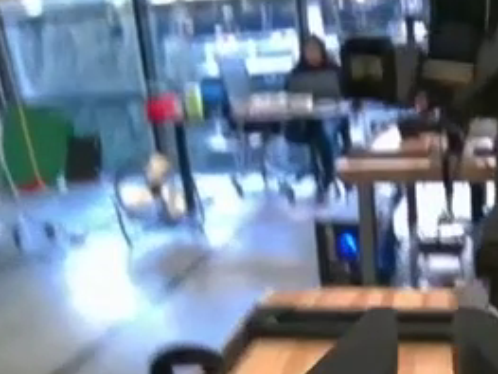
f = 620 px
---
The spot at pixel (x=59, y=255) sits 434 cm from the camera.
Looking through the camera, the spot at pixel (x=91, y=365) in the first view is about 274 cm away.
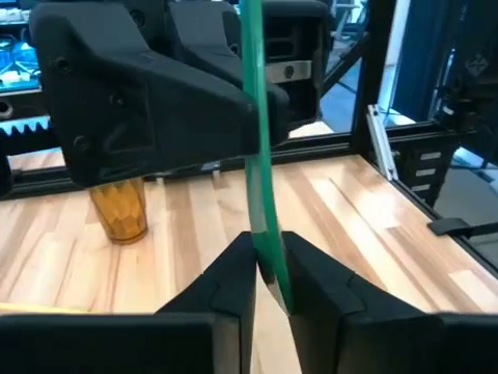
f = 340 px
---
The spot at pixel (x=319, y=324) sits 7 cm from the camera.
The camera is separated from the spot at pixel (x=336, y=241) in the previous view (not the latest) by 270 cm.
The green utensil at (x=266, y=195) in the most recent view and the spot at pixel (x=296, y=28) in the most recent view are 12 cm apart.
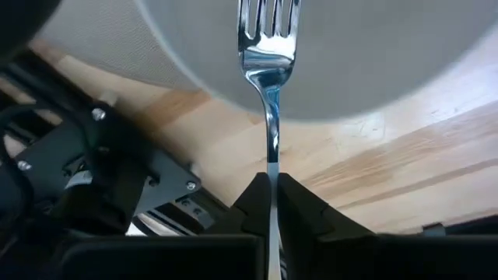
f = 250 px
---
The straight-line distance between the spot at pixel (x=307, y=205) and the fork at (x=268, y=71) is 5 cm.
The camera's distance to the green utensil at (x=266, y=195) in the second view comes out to 8 cm.
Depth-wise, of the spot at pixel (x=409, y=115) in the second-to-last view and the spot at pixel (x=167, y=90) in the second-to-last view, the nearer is the spot at pixel (x=167, y=90) in the second-to-last view.
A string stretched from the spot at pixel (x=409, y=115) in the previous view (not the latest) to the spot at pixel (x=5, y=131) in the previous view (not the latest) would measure 333 cm.
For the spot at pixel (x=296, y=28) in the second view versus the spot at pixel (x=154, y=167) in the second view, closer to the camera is the spot at pixel (x=154, y=167) in the second view.
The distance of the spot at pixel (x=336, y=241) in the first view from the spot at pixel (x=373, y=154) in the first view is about 61 cm.
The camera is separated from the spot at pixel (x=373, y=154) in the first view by 221 cm.
